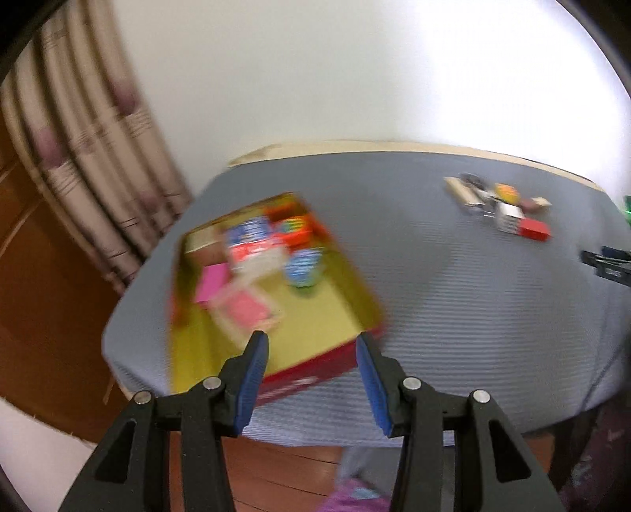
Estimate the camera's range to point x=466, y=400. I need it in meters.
0.066 meters or so.
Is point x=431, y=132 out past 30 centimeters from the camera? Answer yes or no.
Yes.
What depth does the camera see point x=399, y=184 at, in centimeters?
Roughly 38.1 centimeters from the viewpoint.
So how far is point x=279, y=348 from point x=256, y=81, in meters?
That's roughly 0.626 meters.
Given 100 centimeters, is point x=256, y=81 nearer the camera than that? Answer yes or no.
Yes.
